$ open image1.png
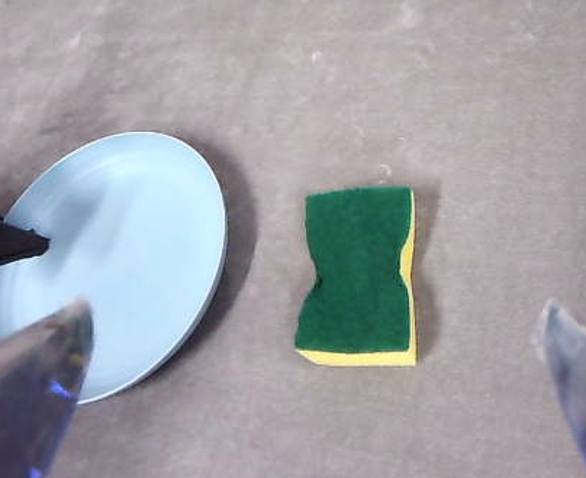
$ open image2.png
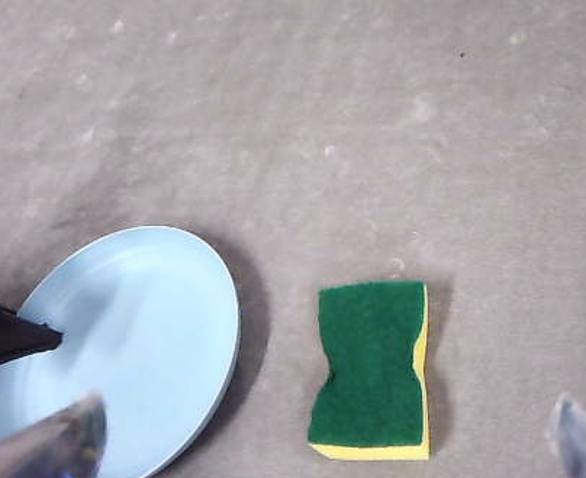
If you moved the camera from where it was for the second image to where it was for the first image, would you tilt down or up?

down

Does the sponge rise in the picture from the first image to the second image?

no

